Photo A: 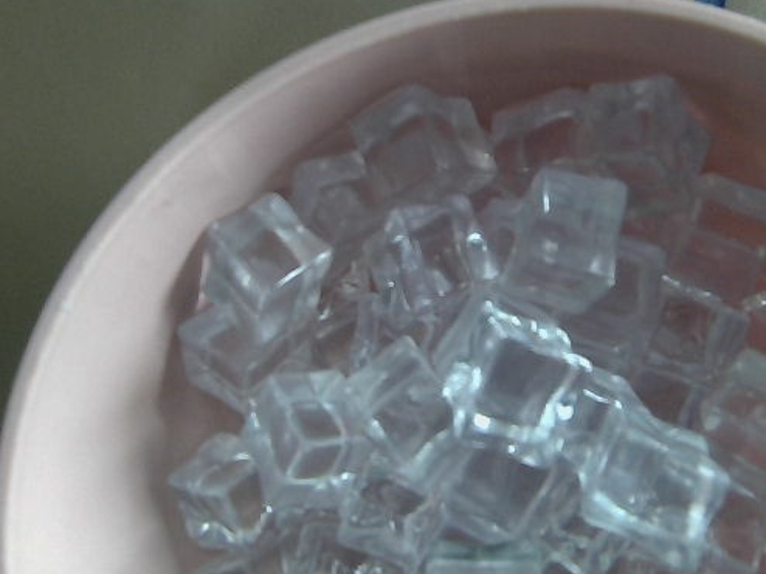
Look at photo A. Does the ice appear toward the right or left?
Right

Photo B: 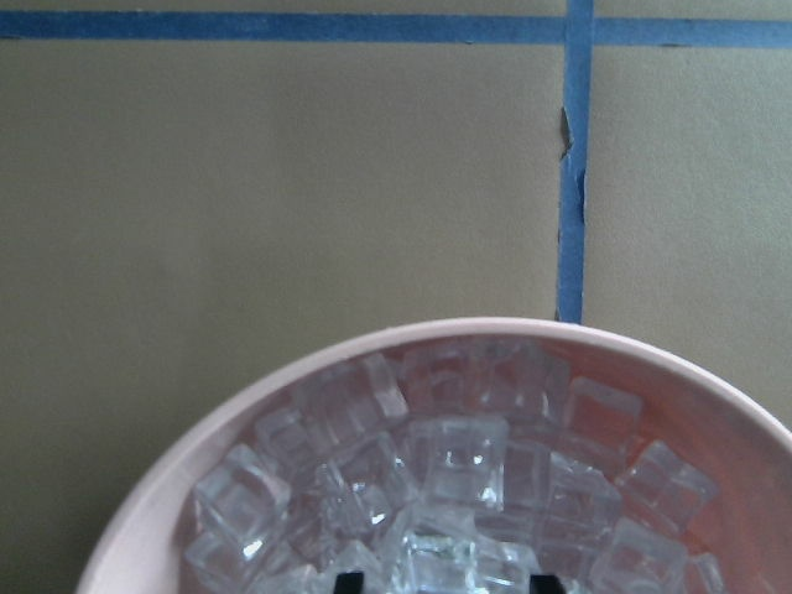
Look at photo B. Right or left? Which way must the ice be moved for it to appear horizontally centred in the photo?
Left

